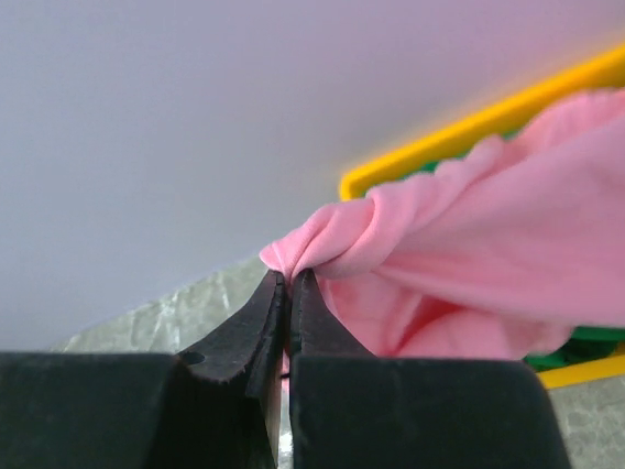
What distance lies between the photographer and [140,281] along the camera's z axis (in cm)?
62.7

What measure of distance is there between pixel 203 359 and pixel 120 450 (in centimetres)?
4.5

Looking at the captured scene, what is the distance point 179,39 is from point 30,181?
0.22 m

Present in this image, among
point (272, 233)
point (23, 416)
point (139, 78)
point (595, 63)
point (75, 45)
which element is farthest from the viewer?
point (272, 233)

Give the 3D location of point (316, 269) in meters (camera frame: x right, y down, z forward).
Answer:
(0.001, 0.011, 0.144)

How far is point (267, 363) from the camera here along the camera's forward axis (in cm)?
7.2

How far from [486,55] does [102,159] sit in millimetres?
346

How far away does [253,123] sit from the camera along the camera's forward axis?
1.246 feet

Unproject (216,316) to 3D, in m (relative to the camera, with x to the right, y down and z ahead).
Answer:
(-0.133, 0.112, 0.595)

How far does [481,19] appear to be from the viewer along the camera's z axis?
32.1 cm

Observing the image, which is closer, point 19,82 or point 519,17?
point 19,82

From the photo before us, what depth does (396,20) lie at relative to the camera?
1.017 feet

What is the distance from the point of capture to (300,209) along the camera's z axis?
522 millimetres

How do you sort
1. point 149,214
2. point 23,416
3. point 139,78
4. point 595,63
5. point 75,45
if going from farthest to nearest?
1. point 149,214
2. point 595,63
3. point 139,78
4. point 75,45
5. point 23,416

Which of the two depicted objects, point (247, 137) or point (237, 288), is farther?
point (237, 288)

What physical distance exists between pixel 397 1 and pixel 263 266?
1.207ft

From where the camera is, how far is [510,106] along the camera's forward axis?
39.7 cm

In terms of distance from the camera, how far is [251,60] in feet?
1.05

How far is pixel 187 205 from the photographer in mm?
476

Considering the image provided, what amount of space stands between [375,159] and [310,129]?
0.09 m

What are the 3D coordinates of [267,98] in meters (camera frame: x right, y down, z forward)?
(-0.037, -0.113, 0.357)

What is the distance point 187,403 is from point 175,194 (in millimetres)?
440

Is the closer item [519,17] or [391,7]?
[391,7]
